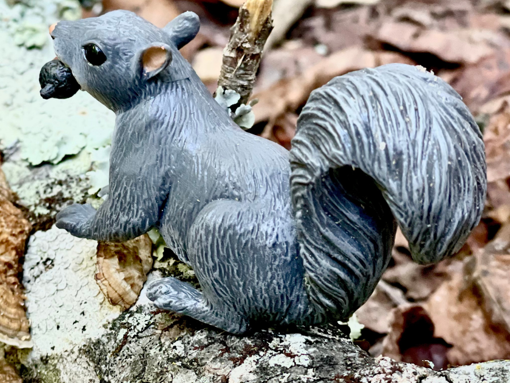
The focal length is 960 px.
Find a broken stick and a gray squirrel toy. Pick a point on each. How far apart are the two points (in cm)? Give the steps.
Broken stick: pixel (246, 46), depth ≈ 21.6 cm
Gray squirrel toy: pixel (260, 186), depth ≈ 17.6 cm
Offset across the image ≈ 3.1 cm
Depth offset = 21.6 − 17.6 = 4.0 cm
Total distance = √(offset across the image² + depth offset²) = √(3.1² + 4.0²) = 5.1 cm
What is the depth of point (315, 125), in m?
0.165
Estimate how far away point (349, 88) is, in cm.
16.2
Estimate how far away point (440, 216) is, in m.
0.156
